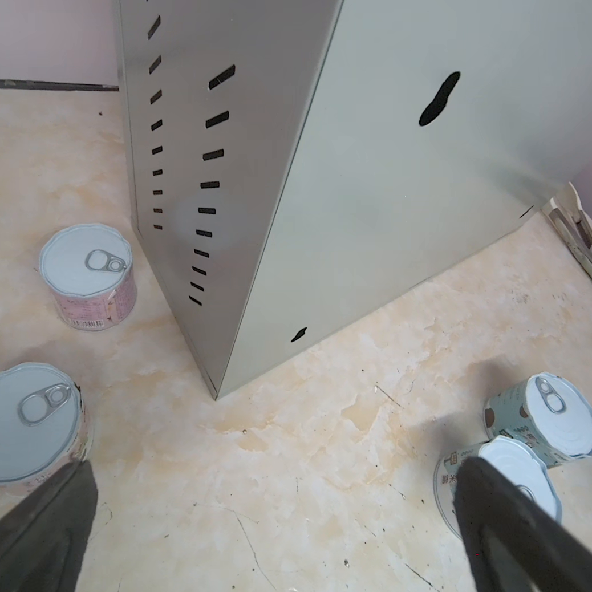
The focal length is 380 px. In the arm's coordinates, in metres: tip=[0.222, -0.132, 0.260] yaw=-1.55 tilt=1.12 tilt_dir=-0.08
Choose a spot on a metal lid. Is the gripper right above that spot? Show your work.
Metal lid: at (20, 418)
Spot straight below the gripper: (202, 546)
Error right in the image ≈ -0.134 m
Error up in the image ≈ 0.065 m
Image right, in the arm's axes = (cos(yaw), sin(yaw)) = (cos(-1.55), sin(-1.55)) = (0.021, -1.000)
Image up, in the arm's axes = (-sin(yaw), cos(yaw)) = (1.000, 0.021)
Move = error right × image right + error up × image up = -0.134 × (0.021, -1.000) + 0.065 × (1.000, 0.021) = (0.062, 0.135) m
Goal = tip + move = (0.222, -0.132) + (0.062, 0.135) = (0.284, 0.003) m
Distance to move = √(0.062² + 0.135²) = 0.149 m
Lined up (within 0.02 m)? 0.149 ≥ 0.02, so no
